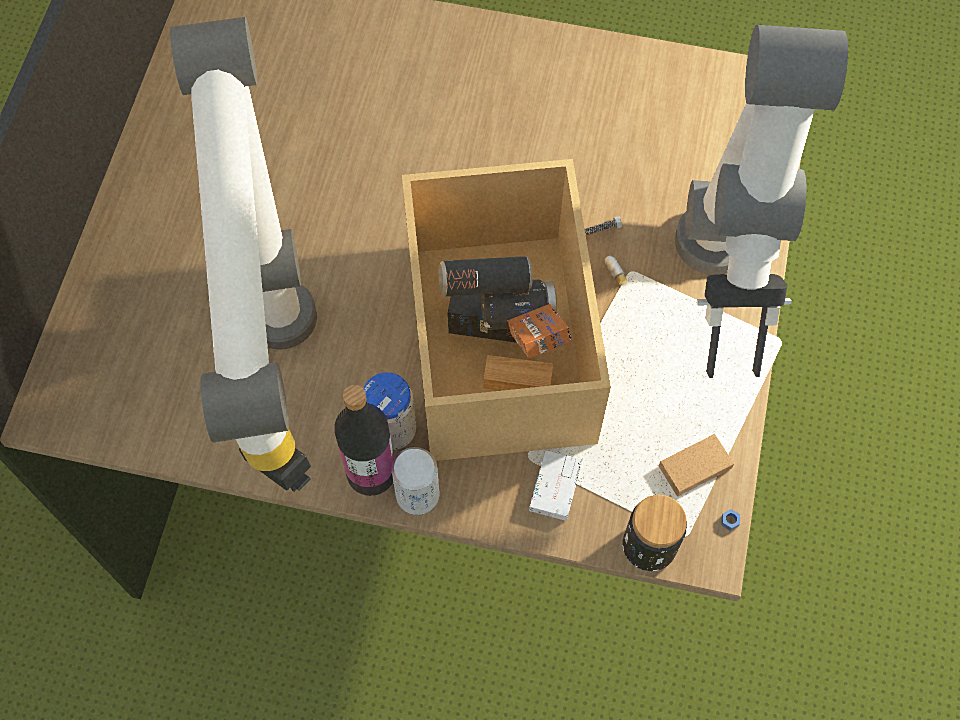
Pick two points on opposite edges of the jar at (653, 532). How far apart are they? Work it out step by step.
Actual span ≈ 7.7 cm
Edges: (628, 523), (681, 542)
Apparent span = sqrt((681 - 628)^2 + (542 - 523)^2) = 56 px
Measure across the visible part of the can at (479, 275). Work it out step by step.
Actual span ≈ 13.8 cm
Edges: (439, 278), (531, 273)
Apparent span = sqrt((531 - 439)^2 + (278 - 273)^2) = 92 px
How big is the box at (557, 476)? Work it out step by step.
Actual span ≈ 9.8 cm
Edges: (547, 515), (563, 454)
Apparent span = sqrt((563 - 547)^2 + (515 - 454)^2) = 63 px
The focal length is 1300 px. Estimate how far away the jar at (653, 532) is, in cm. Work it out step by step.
Distance from the camera = focal length * actual span / apparent span = 1300 * 7.7 / 56 = 178.8 cm
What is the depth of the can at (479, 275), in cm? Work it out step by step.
Distance from the camera = focal length * actual span / apparent span = 1300 * 13.8 / 92 = 195.0 cm
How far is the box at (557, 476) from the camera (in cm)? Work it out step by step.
Distance from the camera = focal length * actual span / apparent span = 1300 * 9.8 / 63 = 202.2 cm
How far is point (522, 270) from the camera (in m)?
1.926
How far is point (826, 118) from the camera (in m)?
3.414
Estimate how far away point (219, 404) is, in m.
1.579
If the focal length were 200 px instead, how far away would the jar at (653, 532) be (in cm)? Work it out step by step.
Distance from the camera = focal length * actual span / apparent span = 200 * 7.7 / 56 = 27.5 cm
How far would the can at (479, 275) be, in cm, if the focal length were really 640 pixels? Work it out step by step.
Distance from the camera = focal length * actual span / apparent span = 640 * 13.8 / 92 = 96.0 cm
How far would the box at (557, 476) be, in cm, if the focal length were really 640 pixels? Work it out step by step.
Distance from the camera = focal length * actual span / apparent span = 640 * 9.8 / 63 = 99.6 cm
